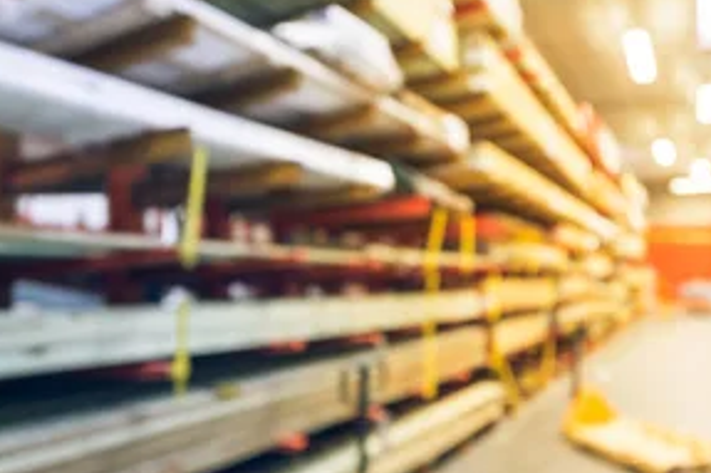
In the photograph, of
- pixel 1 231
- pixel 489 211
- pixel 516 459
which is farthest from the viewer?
pixel 489 211

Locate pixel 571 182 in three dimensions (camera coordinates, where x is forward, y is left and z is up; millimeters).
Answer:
(8570, -3199, 799)

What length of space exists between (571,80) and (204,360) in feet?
38.1

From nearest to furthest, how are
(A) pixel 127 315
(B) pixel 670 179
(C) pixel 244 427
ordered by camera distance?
(A) pixel 127 315 < (C) pixel 244 427 < (B) pixel 670 179

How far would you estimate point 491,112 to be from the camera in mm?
5005

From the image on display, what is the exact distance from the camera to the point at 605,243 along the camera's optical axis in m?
12.8

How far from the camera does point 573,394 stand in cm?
654

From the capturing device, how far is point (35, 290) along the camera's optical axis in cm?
634

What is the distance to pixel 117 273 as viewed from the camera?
9.64 feet

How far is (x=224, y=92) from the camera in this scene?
9.88 ft

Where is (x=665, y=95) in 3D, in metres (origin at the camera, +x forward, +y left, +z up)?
(13.43, -7.32, 3.32)

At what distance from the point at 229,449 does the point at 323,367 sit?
79cm

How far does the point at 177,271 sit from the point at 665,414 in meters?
4.89

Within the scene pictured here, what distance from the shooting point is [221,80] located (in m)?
2.88

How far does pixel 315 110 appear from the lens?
3.29m

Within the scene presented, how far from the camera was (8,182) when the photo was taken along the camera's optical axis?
9.92ft

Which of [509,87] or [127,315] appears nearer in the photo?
[127,315]

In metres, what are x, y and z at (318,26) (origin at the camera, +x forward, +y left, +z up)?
(2.89, 0.15, 0.98)

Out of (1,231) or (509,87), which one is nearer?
(1,231)

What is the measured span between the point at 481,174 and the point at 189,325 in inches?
120

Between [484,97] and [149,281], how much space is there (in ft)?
8.81

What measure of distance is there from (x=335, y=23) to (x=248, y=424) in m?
1.89

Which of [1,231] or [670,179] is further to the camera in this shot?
[670,179]
